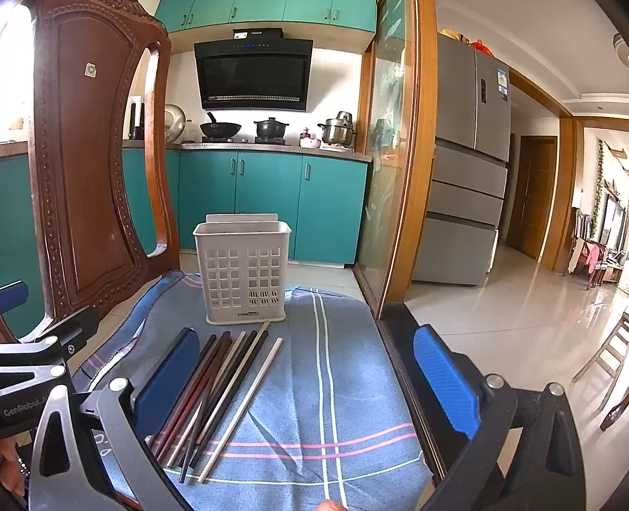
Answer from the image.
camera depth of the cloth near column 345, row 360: 0.34 m
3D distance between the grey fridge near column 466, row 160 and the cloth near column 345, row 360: 1.65 m
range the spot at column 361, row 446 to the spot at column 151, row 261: 0.42 m
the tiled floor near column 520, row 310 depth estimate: 1.46 m
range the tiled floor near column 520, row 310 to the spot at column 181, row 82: 3.40 m
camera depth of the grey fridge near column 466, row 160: 1.41 m
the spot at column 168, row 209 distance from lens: 0.44 m
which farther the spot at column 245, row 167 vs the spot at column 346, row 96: The spot at column 346, row 96
